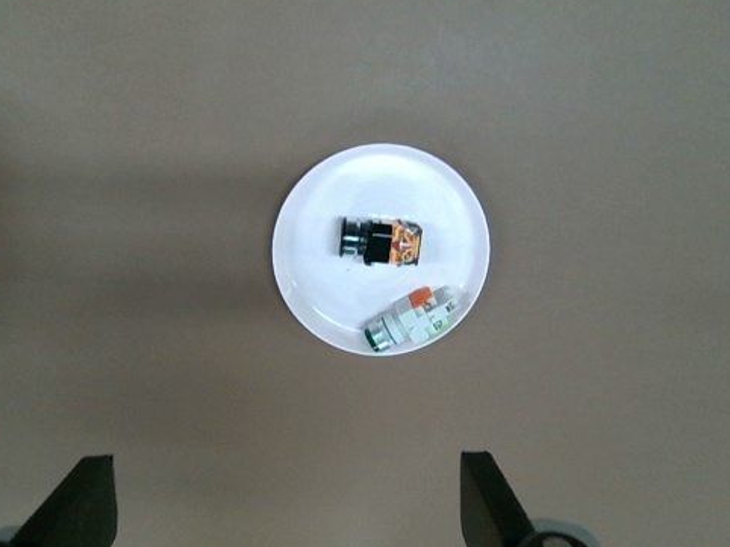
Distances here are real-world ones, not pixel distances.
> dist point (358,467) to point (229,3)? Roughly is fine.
43 cm
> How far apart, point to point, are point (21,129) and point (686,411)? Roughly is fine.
65 cm
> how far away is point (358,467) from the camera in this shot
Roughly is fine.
57 cm
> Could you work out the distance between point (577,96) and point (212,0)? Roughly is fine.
31 cm
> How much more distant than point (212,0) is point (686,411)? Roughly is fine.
11 cm
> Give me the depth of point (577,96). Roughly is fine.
49 cm
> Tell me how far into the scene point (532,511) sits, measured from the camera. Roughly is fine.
59 cm
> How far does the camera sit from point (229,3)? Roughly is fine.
46 cm
